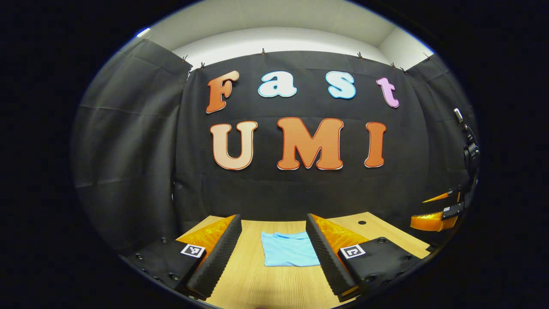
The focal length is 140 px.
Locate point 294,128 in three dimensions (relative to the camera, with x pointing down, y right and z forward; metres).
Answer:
(-0.187, 0.107, 0.734)

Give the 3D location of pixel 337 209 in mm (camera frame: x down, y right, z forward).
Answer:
(372, 396, 751)

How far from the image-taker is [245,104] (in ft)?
2.513

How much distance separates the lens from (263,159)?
0.776m

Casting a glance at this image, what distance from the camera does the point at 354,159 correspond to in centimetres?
70.3

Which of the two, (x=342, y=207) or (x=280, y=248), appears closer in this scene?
(x=280, y=248)

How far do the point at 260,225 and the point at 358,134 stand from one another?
84.7 centimetres

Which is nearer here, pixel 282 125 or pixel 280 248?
pixel 280 248

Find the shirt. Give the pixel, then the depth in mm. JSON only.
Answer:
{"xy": [288, 249], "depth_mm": 475}

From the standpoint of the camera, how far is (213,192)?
2.654ft

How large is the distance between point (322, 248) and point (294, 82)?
0.892m

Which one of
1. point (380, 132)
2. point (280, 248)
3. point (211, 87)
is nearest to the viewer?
point (280, 248)

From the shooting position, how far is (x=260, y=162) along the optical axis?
778mm

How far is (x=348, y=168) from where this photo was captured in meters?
0.714

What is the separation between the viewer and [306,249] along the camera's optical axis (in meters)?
0.469

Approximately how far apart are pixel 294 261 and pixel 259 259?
13.8cm

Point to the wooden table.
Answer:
[257, 279]

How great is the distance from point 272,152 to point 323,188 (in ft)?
1.268

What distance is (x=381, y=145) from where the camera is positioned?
2.163ft
